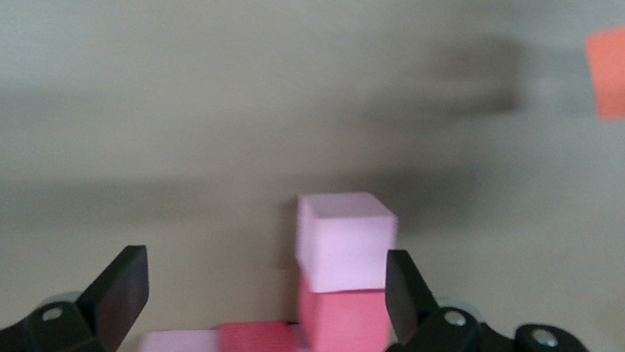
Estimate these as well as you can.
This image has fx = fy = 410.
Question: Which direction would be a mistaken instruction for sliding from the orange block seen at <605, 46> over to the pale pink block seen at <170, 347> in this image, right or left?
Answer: Right.

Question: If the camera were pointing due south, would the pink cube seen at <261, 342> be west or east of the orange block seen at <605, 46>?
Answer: East.

